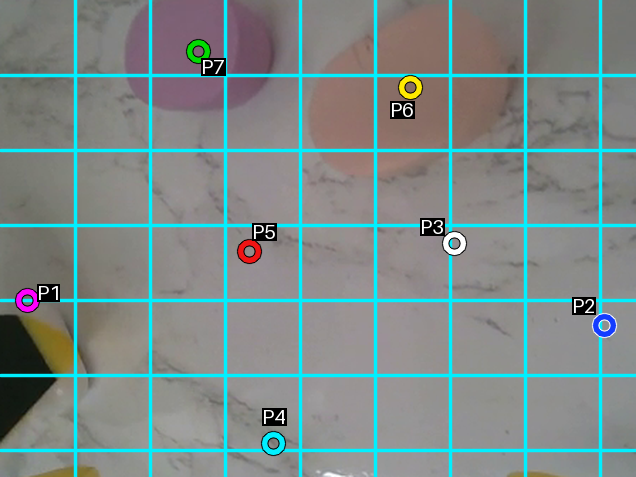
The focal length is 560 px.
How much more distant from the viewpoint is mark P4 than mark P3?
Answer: 4.5 centimetres
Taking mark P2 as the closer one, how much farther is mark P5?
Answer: 6.8 centimetres
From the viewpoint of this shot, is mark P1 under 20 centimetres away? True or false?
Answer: False
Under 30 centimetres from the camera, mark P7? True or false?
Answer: True
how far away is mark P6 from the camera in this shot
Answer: 16.0 centimetres
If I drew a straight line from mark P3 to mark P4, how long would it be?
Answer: 11.5 centimetres
